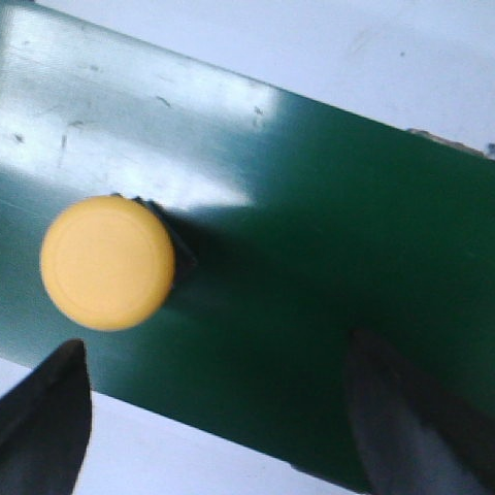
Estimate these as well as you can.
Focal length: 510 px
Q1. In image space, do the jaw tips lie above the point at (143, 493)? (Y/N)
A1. Y.

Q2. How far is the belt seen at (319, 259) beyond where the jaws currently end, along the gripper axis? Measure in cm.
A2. Approximately 10.0cm.

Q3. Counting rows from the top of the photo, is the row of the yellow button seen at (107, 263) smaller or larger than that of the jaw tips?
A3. The row number is smaller for the yellow button seen at (107, 263).

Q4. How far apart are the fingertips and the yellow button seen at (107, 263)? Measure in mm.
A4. Distance is 47mm.

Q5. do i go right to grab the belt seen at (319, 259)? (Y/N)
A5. Y

